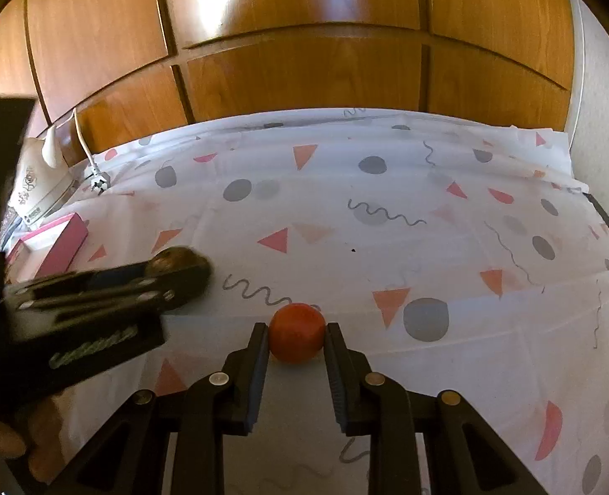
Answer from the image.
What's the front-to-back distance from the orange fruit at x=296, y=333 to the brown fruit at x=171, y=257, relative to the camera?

~3.6 centimetres.

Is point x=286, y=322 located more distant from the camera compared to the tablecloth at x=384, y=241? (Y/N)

N.

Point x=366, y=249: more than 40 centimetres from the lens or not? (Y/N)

N.

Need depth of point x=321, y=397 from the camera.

~10.9 centimetres.

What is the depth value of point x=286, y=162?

~25.3 centimetres.

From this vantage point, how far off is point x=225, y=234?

~20.3 centimetres.

